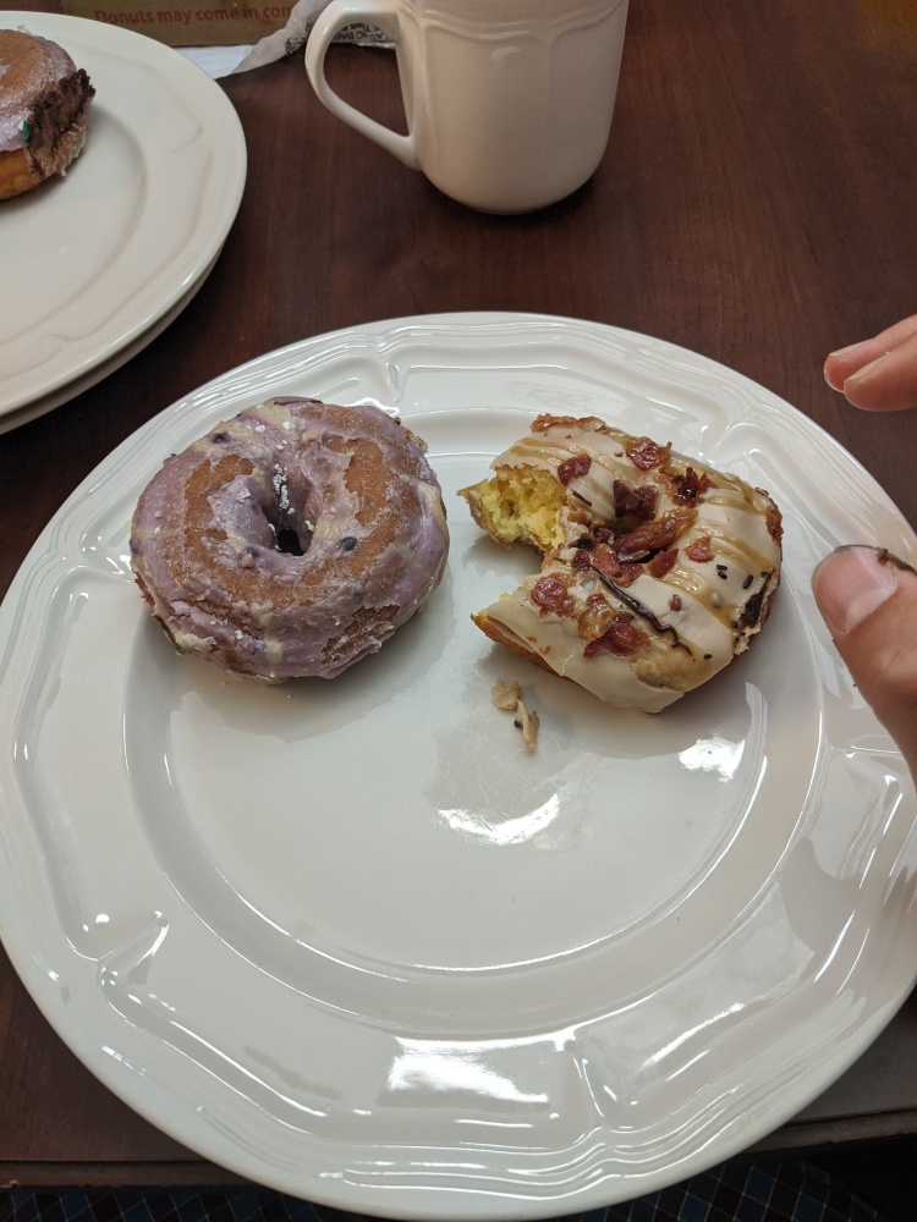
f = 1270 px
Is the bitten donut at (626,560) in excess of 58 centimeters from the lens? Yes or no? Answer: no
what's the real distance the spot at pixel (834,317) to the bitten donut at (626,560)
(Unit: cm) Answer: I get 15.1 centimeters.
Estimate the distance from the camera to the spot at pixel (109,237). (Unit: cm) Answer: Roughly 44.1 centimeters from the viewpoint.
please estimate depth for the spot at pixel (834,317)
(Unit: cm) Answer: About 43.0 centimeters.
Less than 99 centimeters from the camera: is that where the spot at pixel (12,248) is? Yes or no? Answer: yes
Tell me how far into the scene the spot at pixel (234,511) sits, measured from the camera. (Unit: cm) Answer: The camera is 34.2 centimeters from the spot at pixel (234,511).
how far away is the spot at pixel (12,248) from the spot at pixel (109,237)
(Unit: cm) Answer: Roughly 3.5 centimeters in a straight line.
